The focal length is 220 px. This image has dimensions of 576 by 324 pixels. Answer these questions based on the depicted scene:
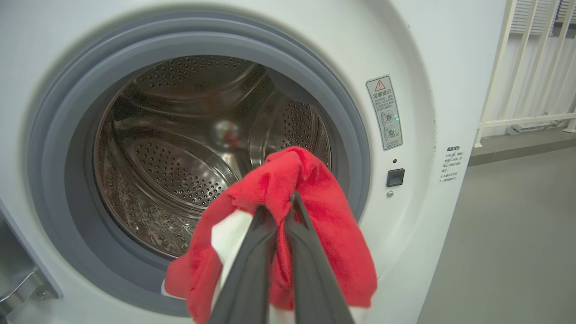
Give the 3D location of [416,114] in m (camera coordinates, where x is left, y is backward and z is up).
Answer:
(-0.143, -0.241, 0.065)

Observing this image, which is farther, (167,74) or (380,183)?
(167,74)

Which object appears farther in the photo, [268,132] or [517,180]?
[517,180]

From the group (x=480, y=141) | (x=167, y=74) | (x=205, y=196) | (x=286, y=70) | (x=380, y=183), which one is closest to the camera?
(x=286, y=70)

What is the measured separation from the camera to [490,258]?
72.3 centimetres

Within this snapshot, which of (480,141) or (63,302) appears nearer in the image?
(63,302)

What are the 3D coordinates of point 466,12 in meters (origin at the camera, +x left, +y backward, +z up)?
(-0.169, -0.196, 0.152)

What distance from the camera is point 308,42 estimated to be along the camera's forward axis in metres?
0.19

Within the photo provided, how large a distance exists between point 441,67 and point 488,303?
0.73m

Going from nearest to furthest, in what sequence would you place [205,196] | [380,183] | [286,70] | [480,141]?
[286,70] → [380,183] → [205,196] → [480,141]

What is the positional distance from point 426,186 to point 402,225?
0.06 meters

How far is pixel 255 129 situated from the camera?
1.852 feet

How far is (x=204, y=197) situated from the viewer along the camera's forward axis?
0.61 metres

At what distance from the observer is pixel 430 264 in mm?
338

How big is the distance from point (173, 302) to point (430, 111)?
1.232 ft

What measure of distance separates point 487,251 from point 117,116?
1.20 metres

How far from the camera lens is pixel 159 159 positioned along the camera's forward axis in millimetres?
547

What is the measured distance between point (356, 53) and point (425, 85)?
0.08 m

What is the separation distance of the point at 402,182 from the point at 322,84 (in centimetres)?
16.5

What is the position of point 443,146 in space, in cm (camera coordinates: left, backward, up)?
(-18.0, -25.0, 3.1)

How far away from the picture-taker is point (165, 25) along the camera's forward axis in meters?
0.16

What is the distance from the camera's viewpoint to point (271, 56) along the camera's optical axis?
184mm

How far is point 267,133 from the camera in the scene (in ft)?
1.89
